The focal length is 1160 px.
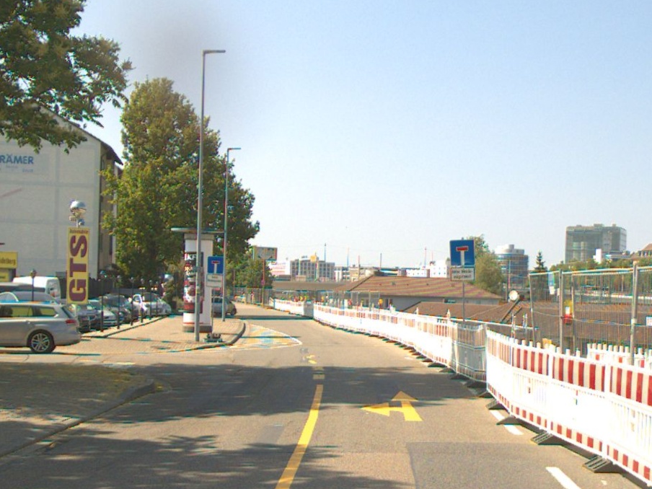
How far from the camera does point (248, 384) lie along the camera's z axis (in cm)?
2259

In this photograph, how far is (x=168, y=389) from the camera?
22277mm

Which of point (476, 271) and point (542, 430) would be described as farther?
point (476, 271)

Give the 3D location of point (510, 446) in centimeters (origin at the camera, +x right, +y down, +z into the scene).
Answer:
(210, 219, 1312)

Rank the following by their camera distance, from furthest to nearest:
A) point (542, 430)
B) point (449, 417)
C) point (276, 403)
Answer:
point (276, 403) > point (449, 417) > point (542, 430)

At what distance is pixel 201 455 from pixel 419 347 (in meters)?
22.9

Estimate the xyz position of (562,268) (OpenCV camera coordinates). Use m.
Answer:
(3.24, 0.31, 15.85)

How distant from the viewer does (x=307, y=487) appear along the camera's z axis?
10.1m

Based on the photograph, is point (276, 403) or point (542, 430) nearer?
point (542, 430)

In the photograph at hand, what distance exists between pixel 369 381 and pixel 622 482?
1299cm

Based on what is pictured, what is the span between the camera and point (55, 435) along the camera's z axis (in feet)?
47.3

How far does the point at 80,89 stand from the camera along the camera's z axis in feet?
83.5

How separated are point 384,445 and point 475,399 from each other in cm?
637

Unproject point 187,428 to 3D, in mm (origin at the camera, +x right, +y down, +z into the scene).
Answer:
(-1828, 2309, 15391)

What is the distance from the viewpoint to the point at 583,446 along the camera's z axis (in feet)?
42.2

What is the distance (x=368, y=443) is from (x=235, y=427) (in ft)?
8.44

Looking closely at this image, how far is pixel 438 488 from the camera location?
32.6 feet

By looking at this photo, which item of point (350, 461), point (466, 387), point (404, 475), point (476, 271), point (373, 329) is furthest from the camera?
point (373, 329)

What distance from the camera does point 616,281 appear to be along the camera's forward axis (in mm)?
13669

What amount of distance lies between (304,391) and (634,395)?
35.8ft

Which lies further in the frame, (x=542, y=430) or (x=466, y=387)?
(x=466, y=387)

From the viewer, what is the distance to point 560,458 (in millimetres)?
12017

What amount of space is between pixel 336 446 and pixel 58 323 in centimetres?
2298
